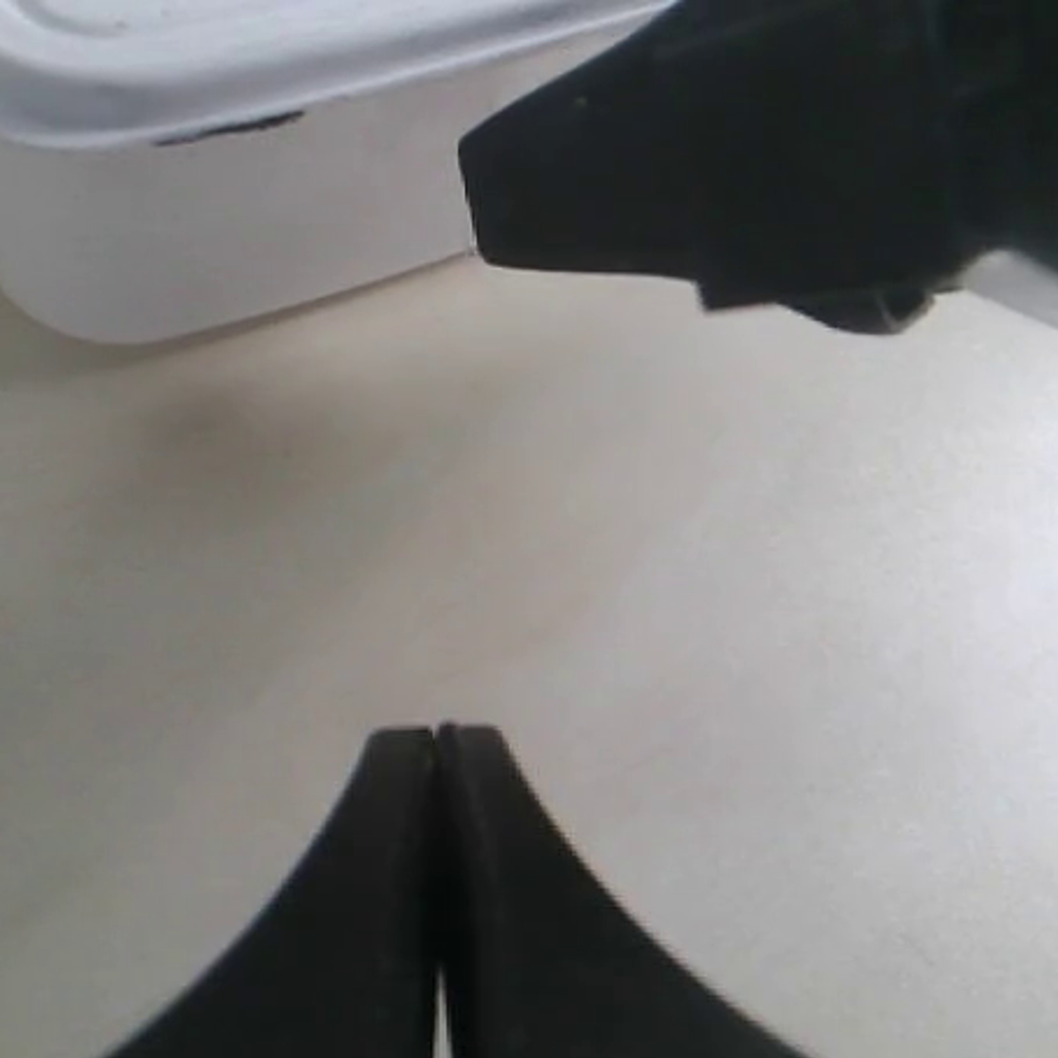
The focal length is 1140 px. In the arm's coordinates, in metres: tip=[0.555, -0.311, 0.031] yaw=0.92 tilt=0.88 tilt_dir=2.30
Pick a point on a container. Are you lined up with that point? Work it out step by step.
Container: at (198, 198)
Spot straight below the gripper: (349, 901)
Offset right in the picture ≈ -0.033 m
Offset up in the picture ≈ 0.091 m
Picture right, in the arm's axes = (cos(yaw), sin(yaw)) = (cos(0.92), sin(0.92)) = (0.606, 0.796)
Picture up, in the arm's axes = (-sin(yaw), cos(yaw)) = (-0.796, 0.606)
Move = offset right × picture right + offset up × picture up = -0.033 × (0.606, 0.796) + 0.091 × (-0.796, 0.606) = (-0.092, 0.029) m
New position = tip + move = (0.555, -0.311) + (-0.092, 0.029) = (0.463, -0.282) m
Distance to move = √((-0.092)² + 0.029²) = 0.096 m
Lined up (within 0.02 m)? 0.096 ≥ 0.02, so no
